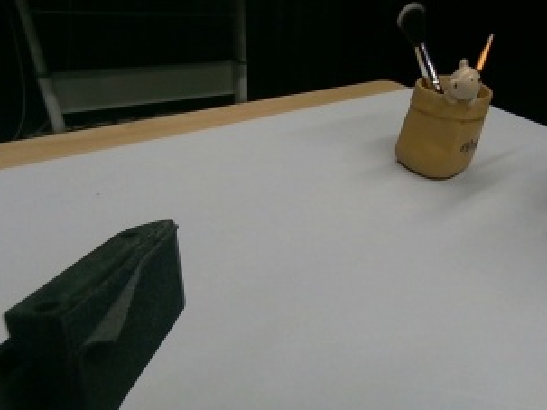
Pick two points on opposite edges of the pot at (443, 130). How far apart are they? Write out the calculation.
Physical span ≈ 7.2 cm
Edges: (407, 117), (480, 138)
Span in pixels = √((480 - 407)² + (138 - 117)²) = 76 px
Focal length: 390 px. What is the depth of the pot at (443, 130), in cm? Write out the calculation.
Distance from the camera = focal length · physical span / span in pixels = 390 · 7.2 / 76 = 36.9 cm
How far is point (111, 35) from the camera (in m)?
1.43
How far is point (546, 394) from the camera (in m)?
0.20
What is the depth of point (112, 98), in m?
1.52
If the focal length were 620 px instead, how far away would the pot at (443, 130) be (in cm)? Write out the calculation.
Distance from the camera = focal length · physical span / span in pixels = 620 · 7.2 / 76 = 58.7 cm
